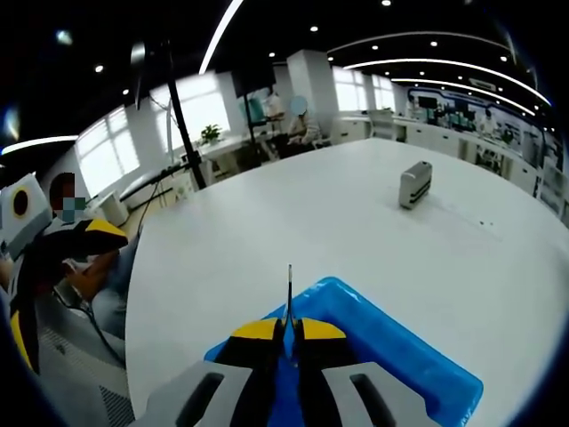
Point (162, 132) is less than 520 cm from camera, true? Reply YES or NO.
YES
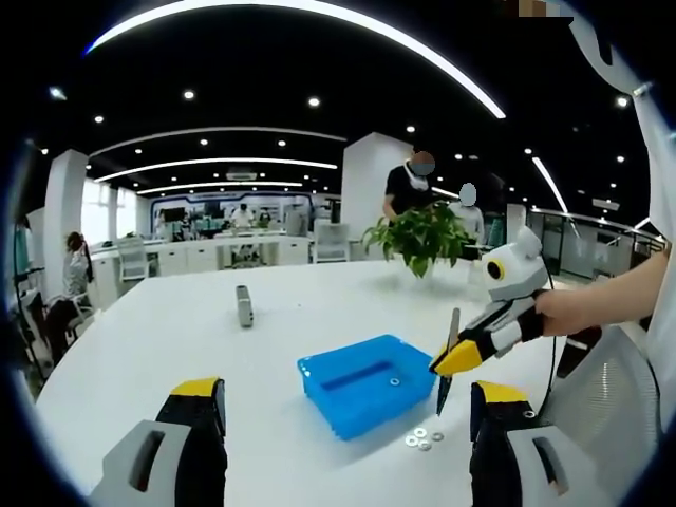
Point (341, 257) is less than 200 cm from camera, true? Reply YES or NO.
NO
